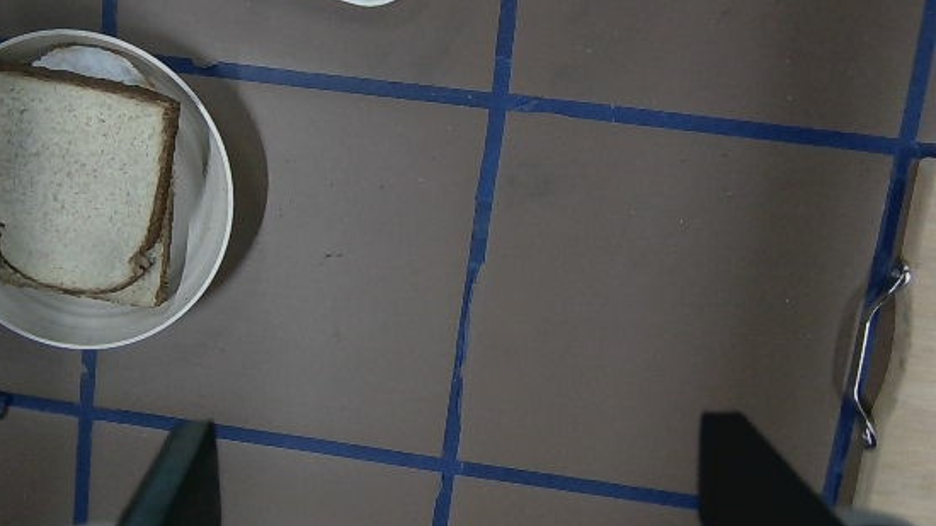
In this wrist-cam shot, is the plate at x=53, y=319 on the left or the right side of the fingers?
Answer:
Left.
In this wrist-cam shot, is the bread at x=82, y=145 on the left or the right side of the fingers?
Answer:
Left.
Is the bread at x=82, y=145 still farther away than 0.7 m along the line the tool tip is pointing? Write 1 for yes and 0 for no.
Answer:
0
Give the vertical distance between the gripper's pointing direction and the bread at x=82, y=145 in the hand-mounted camera view.
Answer:
0.026 m up.
How far is the plate at x=53, y=319 beyond where the jaws currently end, along the gripper axis?
Answer:
0.340 m.
